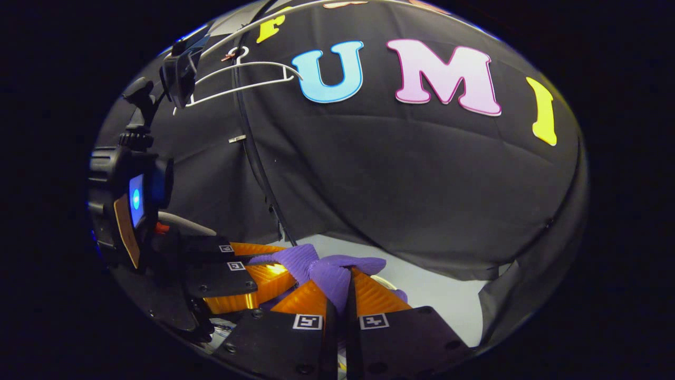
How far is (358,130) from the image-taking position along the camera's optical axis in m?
0.489

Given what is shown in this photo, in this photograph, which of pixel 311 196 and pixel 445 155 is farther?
pixel 311 196

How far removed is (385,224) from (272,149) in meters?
0.602

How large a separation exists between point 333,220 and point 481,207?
2.139 feet

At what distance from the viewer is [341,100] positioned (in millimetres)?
449

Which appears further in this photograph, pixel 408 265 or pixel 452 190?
pixel 408 265

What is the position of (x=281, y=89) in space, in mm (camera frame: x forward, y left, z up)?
(502, 215, 449)

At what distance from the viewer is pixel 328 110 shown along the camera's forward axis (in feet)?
1.600

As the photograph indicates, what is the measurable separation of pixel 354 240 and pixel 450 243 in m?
0.465

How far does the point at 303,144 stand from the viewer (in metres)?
0.611

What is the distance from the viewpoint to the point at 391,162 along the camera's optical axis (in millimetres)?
501

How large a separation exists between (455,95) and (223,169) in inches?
38.55

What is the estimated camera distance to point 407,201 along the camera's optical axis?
0.548m

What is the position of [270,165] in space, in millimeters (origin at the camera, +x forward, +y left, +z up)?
(733, 316, 151)

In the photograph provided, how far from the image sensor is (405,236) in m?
0.633

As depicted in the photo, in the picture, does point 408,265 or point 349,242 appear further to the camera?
point 349,242

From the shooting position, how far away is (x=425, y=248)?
615 mm
